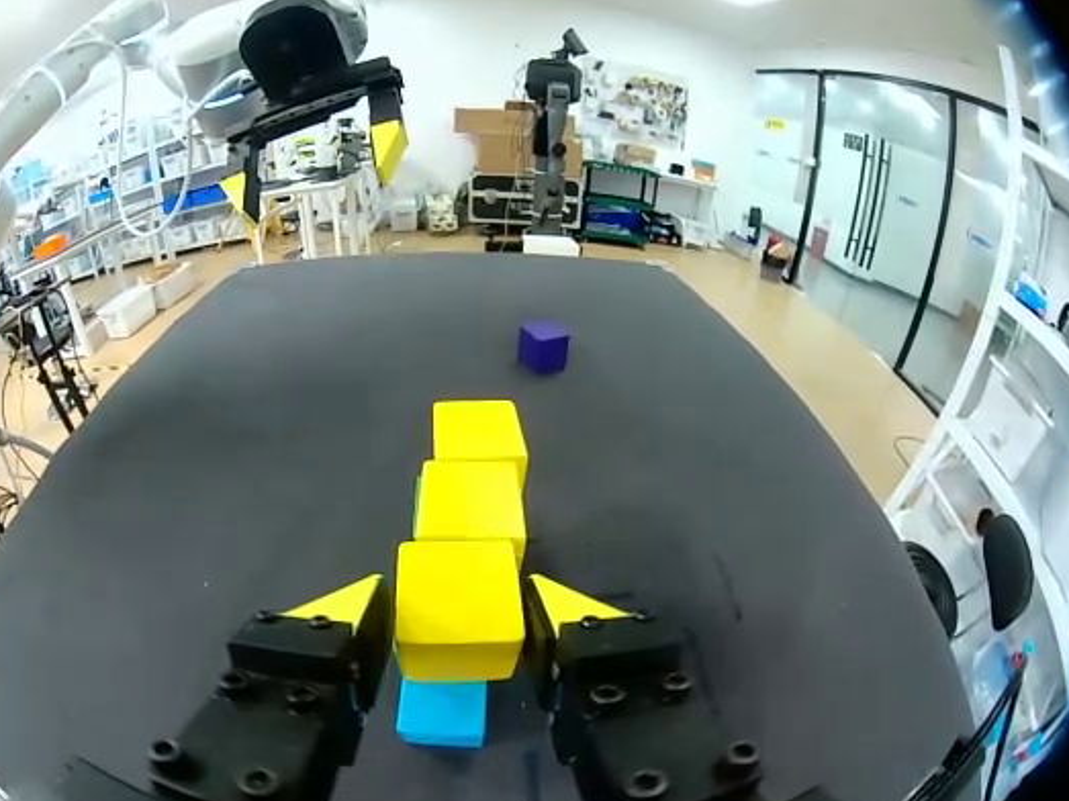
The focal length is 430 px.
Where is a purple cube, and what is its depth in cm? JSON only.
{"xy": [542, 342], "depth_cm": 32.7}
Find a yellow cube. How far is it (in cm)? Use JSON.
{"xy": [460, 632], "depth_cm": 8.7}
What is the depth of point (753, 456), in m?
0.266
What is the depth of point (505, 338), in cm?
38.6
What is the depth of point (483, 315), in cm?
42.4
